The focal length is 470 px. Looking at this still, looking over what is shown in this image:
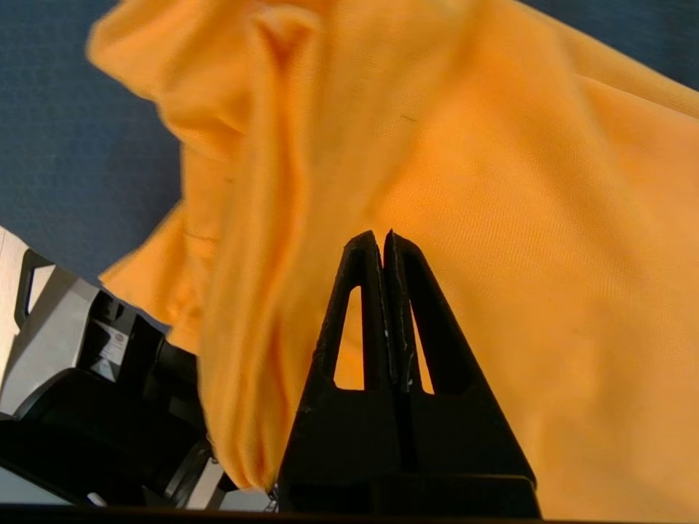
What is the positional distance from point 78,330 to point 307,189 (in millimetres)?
659

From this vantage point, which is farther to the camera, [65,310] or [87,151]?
[65,310]

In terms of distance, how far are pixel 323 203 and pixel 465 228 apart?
0.046m

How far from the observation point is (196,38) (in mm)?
146

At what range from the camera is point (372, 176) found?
0.147 meters

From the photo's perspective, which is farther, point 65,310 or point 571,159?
point 65,310

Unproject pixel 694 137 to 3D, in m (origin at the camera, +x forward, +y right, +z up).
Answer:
(0.148, 0.108, 0.039)

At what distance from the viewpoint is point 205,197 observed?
0.544 feet

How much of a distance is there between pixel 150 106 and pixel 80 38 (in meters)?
0.039

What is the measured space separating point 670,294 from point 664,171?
0.123ft

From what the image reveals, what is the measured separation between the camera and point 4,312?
111.0 centimetres

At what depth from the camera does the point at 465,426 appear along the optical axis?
3.11 inches

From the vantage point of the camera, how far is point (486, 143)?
14.6cm

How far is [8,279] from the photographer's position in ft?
3.505

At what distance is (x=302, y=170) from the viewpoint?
0.145 meters

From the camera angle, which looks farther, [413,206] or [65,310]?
[65,310]

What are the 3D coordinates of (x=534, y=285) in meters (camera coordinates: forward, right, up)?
(0.150, 0.058, -0.007)

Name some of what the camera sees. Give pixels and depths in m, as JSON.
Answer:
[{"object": "yellow cloth", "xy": [526, 181], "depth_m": 0.145}]
